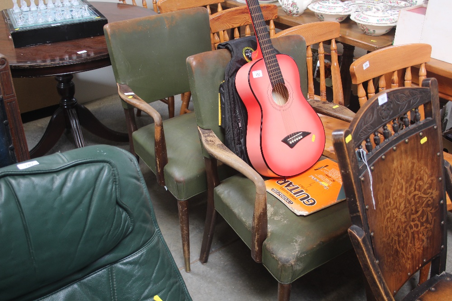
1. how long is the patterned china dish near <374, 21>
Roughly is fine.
about 24 cm
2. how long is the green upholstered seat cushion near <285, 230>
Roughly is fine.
about 50 cm
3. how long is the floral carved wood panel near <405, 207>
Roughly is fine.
about 50 cm
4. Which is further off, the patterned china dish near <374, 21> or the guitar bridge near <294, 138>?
the patterned china dish
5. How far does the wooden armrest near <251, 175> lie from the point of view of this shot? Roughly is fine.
about 228 cm
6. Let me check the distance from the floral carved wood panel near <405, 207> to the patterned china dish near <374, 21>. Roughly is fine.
about 145 cm
